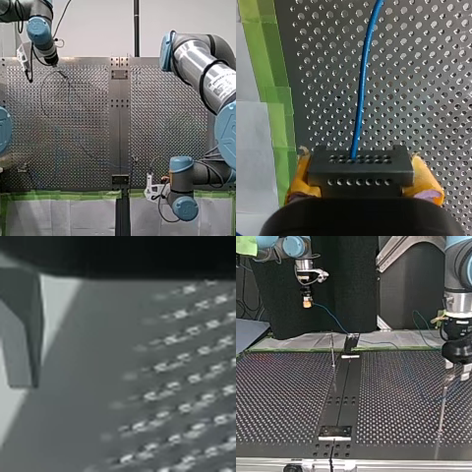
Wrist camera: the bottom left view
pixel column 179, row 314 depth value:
432 millimeters
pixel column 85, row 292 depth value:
435 millimeters
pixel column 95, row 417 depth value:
389 millimeters
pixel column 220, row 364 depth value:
414 millimeters
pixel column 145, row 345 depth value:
418 millimeters
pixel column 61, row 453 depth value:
377 millimeters
